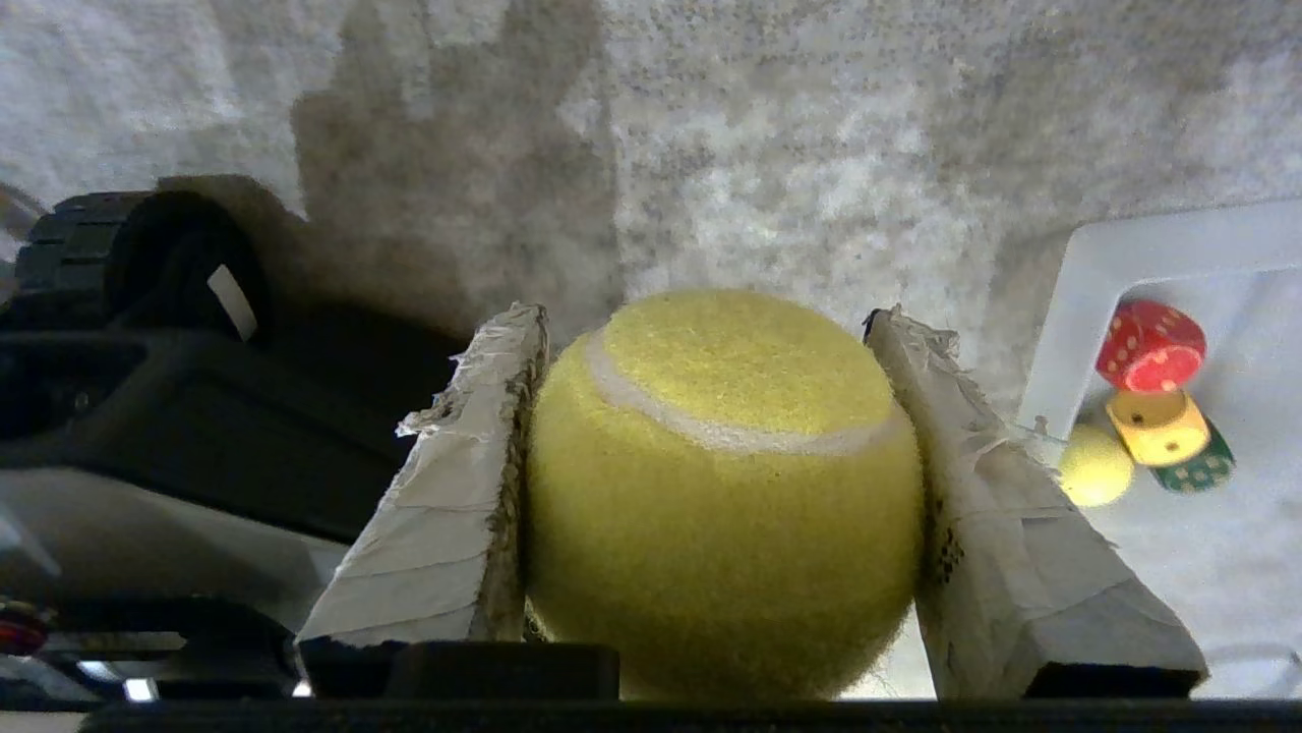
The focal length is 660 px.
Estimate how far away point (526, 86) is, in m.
0.381
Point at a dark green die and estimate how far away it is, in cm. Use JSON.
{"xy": [1199, 469], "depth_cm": 50.0}
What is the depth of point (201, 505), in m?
0.242
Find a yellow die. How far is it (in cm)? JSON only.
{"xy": [1161, 426], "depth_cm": 47.8}
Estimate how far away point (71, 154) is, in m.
0.421
